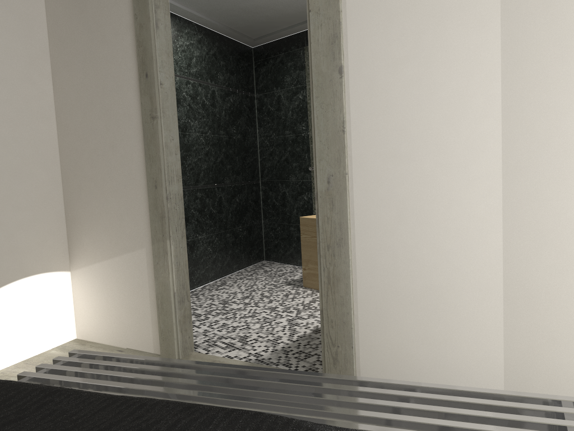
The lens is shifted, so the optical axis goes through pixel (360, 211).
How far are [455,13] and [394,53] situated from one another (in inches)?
13.1

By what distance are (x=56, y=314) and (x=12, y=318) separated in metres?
0.34

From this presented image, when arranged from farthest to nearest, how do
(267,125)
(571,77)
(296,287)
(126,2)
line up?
(267,125), (296,287), (126,2), (571,77)

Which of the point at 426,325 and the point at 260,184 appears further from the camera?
the point at 260,184

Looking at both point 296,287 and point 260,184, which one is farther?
point 260,184

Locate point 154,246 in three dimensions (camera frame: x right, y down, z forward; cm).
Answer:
(-136, 23, 323)

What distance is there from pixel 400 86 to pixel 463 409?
1.58 meters

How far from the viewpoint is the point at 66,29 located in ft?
11.2

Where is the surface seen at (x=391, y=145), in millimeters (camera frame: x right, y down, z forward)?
(156, -332, 2457)

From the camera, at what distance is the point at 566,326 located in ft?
7.41

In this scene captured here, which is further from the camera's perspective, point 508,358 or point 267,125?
point 267,125

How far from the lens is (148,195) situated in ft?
10.5

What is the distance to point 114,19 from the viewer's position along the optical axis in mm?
3206

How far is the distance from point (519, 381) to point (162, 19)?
2958 millimetres

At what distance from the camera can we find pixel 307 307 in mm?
4327

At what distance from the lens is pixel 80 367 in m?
1.80

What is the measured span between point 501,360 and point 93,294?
114 inches

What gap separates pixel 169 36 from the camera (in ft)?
10.4

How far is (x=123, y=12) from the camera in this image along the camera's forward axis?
10.4 ft

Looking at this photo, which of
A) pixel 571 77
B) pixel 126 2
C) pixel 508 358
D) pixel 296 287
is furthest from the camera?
pixel 296 287

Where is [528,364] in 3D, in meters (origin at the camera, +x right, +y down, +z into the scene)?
(0.81, 0.73, 2.35)

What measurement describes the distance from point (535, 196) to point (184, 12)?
411 centimetres

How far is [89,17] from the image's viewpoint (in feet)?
10.9
